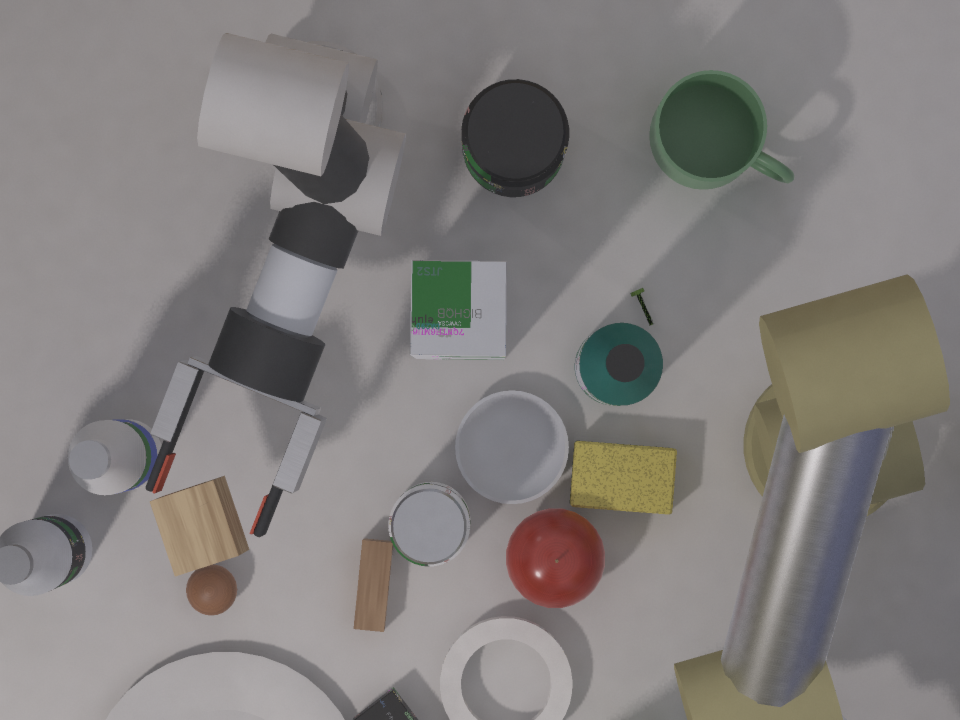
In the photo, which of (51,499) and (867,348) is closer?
(867,348)

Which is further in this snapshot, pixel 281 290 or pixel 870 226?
pixel 870 226

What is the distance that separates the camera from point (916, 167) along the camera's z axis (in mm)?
2349

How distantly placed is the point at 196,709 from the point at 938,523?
0.648 meters

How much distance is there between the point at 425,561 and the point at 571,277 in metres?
0.288

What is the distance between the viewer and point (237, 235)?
7.706 feet

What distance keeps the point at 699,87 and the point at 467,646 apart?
0.512 meters

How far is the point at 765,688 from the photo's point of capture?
2.124 metres

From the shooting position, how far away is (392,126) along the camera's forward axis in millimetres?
2350

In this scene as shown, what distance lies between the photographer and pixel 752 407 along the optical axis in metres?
2.346

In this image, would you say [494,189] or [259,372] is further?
[494,189]

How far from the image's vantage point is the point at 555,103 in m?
2.216

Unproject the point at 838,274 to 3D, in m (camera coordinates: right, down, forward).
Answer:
(0.304, -0.073, 2.348)

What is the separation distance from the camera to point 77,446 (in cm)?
211.5

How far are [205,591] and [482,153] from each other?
0.435 metres

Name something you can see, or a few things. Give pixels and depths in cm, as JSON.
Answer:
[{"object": "jar", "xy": [429, 524], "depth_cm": 222.9}, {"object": "bowl", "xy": [511, 447], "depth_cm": 234.2}]

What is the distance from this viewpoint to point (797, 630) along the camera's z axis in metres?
2.094

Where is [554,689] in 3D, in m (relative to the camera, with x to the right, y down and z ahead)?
(0.062, 0.276, 2.318)
